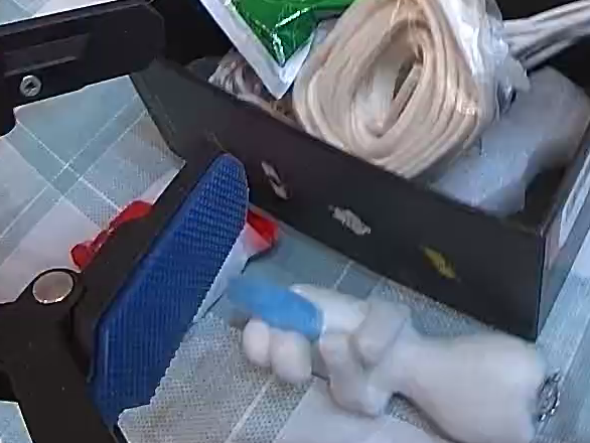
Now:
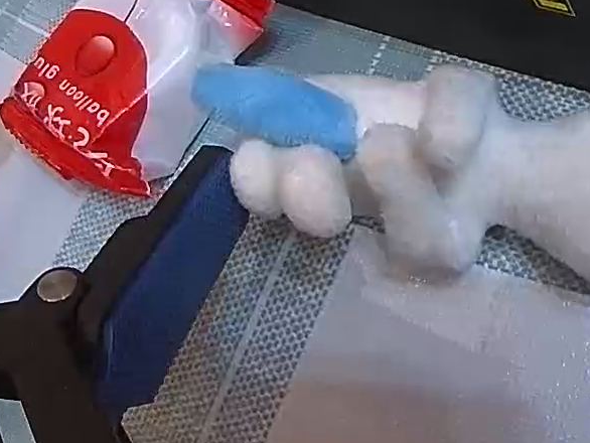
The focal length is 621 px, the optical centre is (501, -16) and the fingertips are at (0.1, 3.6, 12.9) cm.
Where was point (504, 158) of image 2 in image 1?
[405, 358]
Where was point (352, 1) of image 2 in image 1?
[331, 237]
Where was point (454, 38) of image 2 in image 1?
[393, 272]
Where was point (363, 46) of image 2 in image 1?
[335, 265]
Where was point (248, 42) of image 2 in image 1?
[259, 250]
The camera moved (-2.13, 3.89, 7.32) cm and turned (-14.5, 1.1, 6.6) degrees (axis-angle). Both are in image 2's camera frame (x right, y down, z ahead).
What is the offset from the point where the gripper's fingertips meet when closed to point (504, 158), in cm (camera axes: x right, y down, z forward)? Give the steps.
Match in image 1: (405, 358)
Lens distortion: too large to triangulate
Estimated depth ≈ 10.6 cm
Right of the camera = (x - centre x) * depth / focal length = (504 - 501) * 10.6 / 621 = 0.1 cm
Down from the camera = (y - centre y) * depth / focal length = (158 - (-16)) * 10.6 / 621 = 3.0 cm
From the fingertips = (right, down, depth) - fingertips = (0.1, 3.0, 10.6) - (0.1, 3.6, 12.9) = (0.0, -0.6, -2.3) cm
Between the fingers? maybe
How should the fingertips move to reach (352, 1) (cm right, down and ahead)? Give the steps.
Match in image 1: (331, 237)
Lens distortion: too large to triangulate
Estimated depth ≈ 14.2 cm
Right of the camera = (x - centre x) * depth / focal length = (352 - 501) * 14.2 / 621 = -3.4 cm
Down from the camera = (y - centre y) * depth / focal length = (1 - (-16)) * 14.2 / 621 = 0.4 cm
From the fingertips = (right, down, depth) - fingertips = (-3.4, 0.4, 14.2) - (0.1, 3.6, 12.9) = (-3.5, -3.2, 1.3) cm
Between the fingers? no
